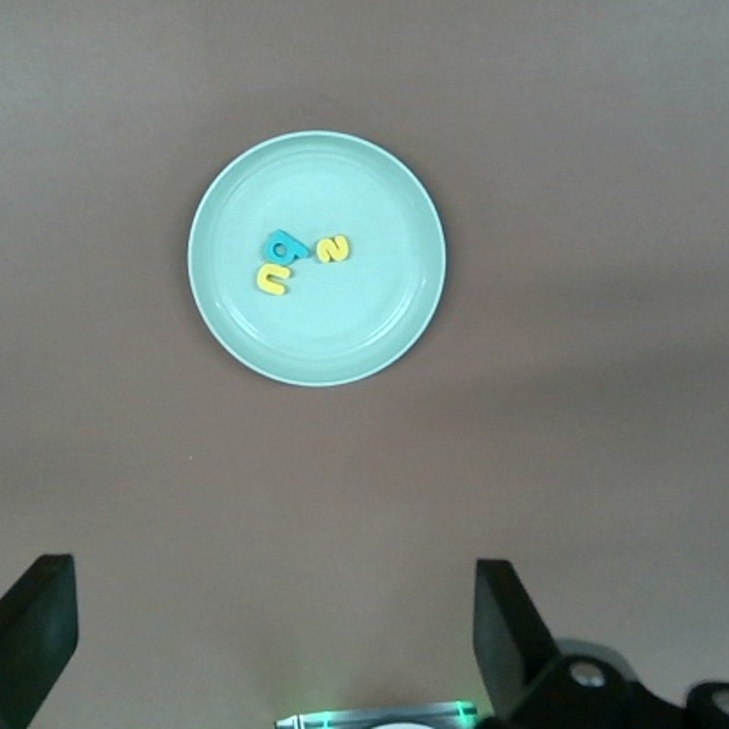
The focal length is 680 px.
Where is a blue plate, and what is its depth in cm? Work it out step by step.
Pixel: (347, 319)
Endpoints: (189, 258), (444, 258)
Size in the image = 444 - 189 = 255 px
True size ≈ 19.8 cm
Distance from the camera = focal length × true size / size in the image = 680 × 19.8 / 255 = 52.8 cm
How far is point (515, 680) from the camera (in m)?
0.117
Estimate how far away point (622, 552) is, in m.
0.616
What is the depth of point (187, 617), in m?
0.635
